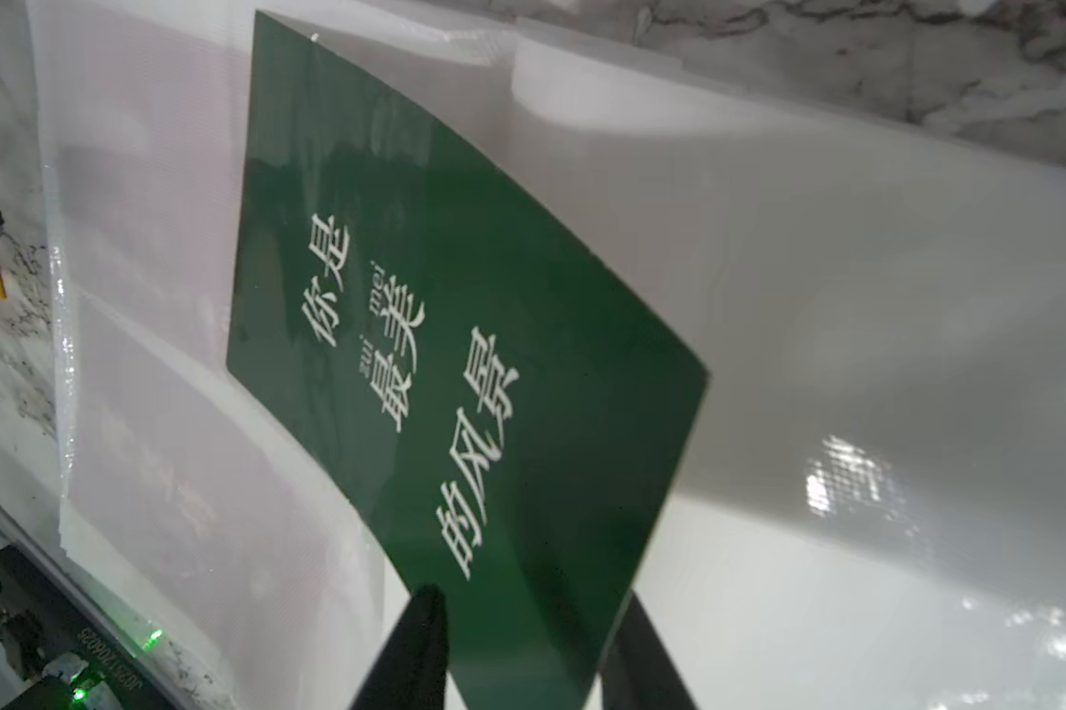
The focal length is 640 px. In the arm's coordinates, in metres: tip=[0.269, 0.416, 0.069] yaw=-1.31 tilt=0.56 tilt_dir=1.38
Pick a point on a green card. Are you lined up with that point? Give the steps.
Green card: at (487, 390)
Spot straight below the gripper: (635, 479)
Gap right in the image ≈ -0.011 m
Gap up in the image ≈ 0.031 m
Image right, in the arm's axes = (cos(yaw), sin(yaw)) = (cos(-1.31), sin(-1.31)) = (0.258, -0.966)
Image up, in the arm's axes = (-sin(yaw), cos(yaw)) = (0.966, 0.258)
Move = gap right × image right + gap up × image up = -0.011 × (0.258, -0.966) + 0.031 × (0.966, 0.258) = (0.027, 0.019) m
New position = tip + move = (0.269, 0.416) + (0.027, 0.019) = (0.296, 0.435) m
Distance to move = √(0.027² + 0.019²) = 0.033 m
Lined up (within 0.02 m)? 0.033 ≥ 0.02, so no
